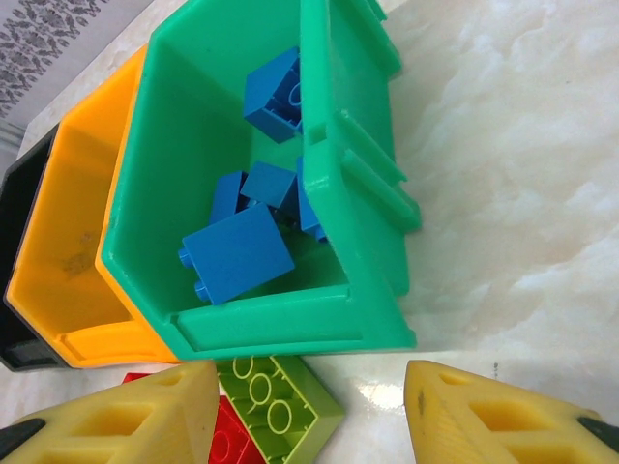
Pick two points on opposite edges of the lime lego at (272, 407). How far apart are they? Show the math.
Physical span: about 3.8 cm
Edges: (243, 425), (319, 380)
Apparent span = sqrt((319 - 243)^2 + (425 - 380)^2) = 88 px
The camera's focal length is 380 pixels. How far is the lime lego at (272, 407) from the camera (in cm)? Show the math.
Depth = focal length * physical span / apparent span = 380 * 3.8 / 88 = 16.4 cm
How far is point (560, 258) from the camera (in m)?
0.132
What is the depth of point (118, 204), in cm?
17.3
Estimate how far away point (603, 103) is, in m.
0.138
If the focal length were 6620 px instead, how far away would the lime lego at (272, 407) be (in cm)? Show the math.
Depth = focal length * physical span / apparent span = 6620 * 3.8 / 88 = 285.9 cm
